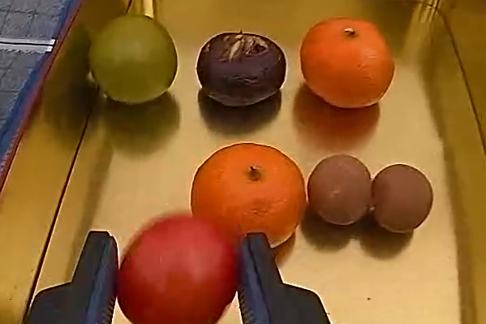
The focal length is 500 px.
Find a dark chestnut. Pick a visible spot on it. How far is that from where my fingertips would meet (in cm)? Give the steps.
Where the fingertips would meet: at (176, 251), depth ≈ 13.1 cm
Dark chestnut: at (240, 68), depth ≈ 20.4 cm
Forward = object depth - fingertip depth = 20.4 - 13.1 = 7.3 cm
Right of the fingertips ≈ 2.6 cm
Down from the fingertips ≈ -5.6 cm
Straight-line distance = sqrt(forward^2 + right^2 + down^2) = sqrt(7.3^2 + 2.6^2 + (-5.6)^2) = 9.6 cm
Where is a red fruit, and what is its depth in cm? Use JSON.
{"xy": [178, 275], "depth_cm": 9.9}
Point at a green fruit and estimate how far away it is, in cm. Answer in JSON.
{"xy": [133, 58], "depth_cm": 19.9}
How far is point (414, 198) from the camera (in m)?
0.16
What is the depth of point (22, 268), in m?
0.15
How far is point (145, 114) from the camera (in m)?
0.22
